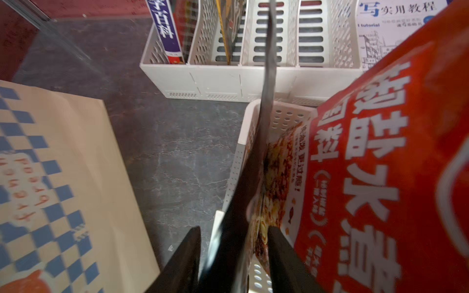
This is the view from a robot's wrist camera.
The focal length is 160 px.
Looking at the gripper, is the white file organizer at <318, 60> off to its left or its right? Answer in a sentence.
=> The lateral correction needed for the white file organizer at <318, 60> is to the right.
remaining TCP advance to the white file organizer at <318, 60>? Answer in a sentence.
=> The along-axis distance from the fingertips to the white file organizer at <318, 60> works out to 0.292 meters.
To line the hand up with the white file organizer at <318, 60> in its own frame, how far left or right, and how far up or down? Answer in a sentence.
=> Aligning the claw with the white file organizer at <318, 60> in the end effector's frame takes 0.165 meters to the right and 0.080 meters up.
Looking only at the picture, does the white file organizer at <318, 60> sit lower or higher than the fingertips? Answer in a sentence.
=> In the picture, the white file organizer at <318, 60> appears higher than the fingertips.
